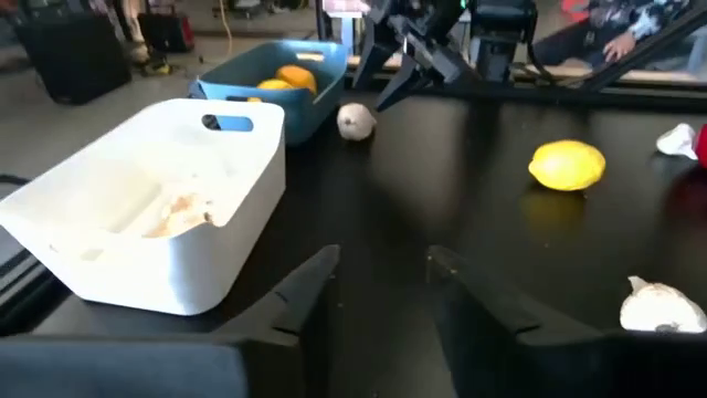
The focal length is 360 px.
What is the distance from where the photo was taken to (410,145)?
44.4cm

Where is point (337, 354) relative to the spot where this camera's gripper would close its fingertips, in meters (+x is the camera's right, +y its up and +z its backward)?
(-0.022, -0.078, -0.118)

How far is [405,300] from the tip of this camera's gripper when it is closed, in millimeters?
161

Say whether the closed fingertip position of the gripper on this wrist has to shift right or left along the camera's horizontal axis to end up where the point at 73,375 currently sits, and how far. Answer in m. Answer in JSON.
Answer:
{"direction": "left", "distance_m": 0.039}

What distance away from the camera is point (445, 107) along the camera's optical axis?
1.753 feet

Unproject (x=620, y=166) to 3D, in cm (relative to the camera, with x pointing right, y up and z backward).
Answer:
(29.8, 4.0, -39.8)

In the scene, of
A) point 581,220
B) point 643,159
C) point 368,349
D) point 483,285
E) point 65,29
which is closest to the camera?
point 483,285

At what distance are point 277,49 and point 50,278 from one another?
1.394 ft

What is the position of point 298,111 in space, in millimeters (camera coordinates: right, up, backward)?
(-65, 104, -408)

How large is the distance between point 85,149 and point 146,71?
11.958 feet

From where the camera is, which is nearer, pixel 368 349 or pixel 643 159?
pixel 368 349

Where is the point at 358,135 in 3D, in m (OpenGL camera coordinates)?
(0.003, 0.081, -0.439)

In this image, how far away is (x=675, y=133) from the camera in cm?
40.9

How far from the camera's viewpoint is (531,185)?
0.37m

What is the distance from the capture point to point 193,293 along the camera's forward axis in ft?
0.78

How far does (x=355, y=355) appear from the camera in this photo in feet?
0.74

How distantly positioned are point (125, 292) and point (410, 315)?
0.20m

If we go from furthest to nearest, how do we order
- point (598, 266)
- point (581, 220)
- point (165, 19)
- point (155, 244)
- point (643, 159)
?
point (165, 19) → point (643, 159) → point (581, 220) → point (598, 266) → point (155, 244)

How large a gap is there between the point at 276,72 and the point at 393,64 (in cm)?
21.0

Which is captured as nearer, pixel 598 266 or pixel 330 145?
pixel 598 266

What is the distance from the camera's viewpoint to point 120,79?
3024 millimetres

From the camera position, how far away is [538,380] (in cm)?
5.3

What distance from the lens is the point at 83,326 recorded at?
24.5 cm

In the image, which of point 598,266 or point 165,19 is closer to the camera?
point 598,266

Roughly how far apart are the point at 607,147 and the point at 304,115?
14.52 inches

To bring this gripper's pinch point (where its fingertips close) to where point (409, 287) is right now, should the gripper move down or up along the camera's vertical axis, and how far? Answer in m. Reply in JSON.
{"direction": "down", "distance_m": 0.046}

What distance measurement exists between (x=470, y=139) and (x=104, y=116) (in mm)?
2926
